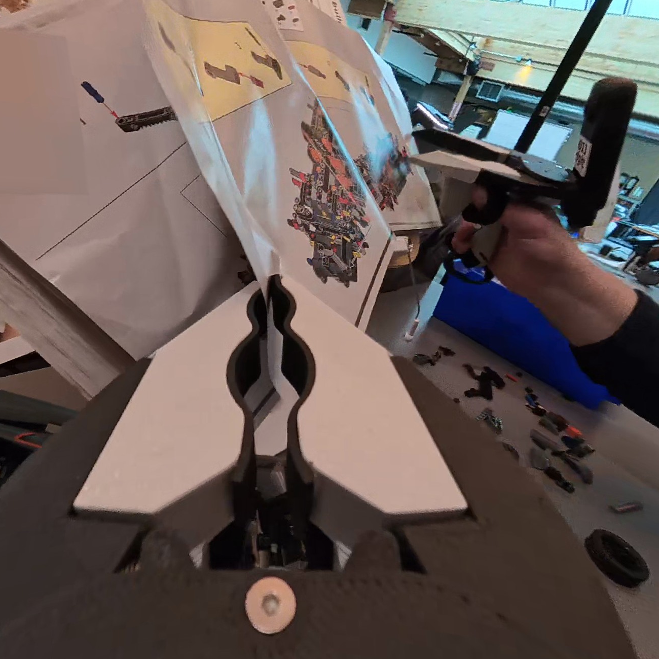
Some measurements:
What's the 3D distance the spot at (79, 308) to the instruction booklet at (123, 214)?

About 1.8 in.

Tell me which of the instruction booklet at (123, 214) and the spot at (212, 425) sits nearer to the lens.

The spot at (212, 425).

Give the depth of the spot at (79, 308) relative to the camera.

About 6.4 in.

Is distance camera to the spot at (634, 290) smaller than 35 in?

Yes.

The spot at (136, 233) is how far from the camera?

About 6.8 in.

